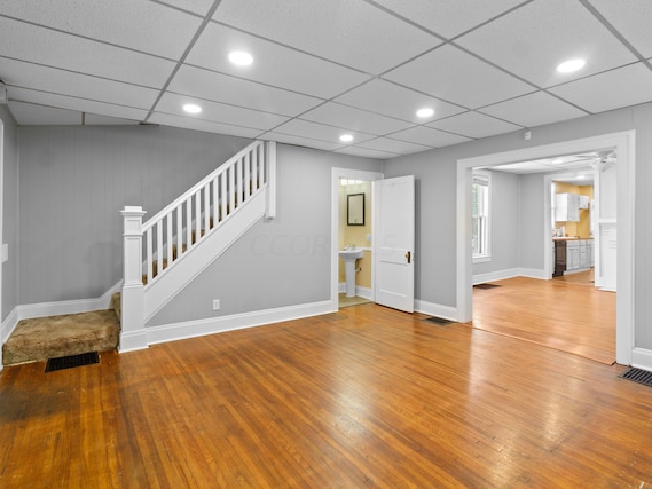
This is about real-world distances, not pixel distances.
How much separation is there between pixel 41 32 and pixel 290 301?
12.7 ft

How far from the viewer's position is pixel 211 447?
2.16 meters

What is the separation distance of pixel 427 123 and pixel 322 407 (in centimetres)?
305

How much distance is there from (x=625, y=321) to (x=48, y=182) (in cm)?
631

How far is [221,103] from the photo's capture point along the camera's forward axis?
11.1ft

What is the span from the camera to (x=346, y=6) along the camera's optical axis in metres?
1.87

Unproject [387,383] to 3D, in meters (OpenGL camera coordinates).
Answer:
(0.52, -1.16, -3.06)

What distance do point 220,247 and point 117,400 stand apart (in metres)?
2.14

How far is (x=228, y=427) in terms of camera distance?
7.78 feet

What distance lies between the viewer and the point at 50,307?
4.37 m

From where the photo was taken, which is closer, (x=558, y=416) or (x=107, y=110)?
(x=558, y=416)

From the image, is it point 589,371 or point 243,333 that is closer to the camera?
point 589,371

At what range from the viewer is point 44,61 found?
8.22ft

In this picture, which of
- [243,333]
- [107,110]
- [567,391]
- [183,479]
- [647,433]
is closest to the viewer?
[183,479]

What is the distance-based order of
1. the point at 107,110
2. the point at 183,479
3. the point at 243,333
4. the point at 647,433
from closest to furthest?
1. the point at 183,479
2. the point at 647,433
3. the point at 107,110
4. the point at 243,333

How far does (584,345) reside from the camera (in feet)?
13.2

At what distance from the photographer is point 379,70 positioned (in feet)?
8.69

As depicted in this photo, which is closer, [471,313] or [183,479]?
[183,479]

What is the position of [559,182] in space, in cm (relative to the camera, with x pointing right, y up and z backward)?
(663, 176, -1039)

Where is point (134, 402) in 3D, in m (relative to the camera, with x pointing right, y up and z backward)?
(-1.43, -1.18, -2.71)

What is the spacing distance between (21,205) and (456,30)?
4.82m

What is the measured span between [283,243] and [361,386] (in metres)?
2.58

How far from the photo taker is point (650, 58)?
245cm
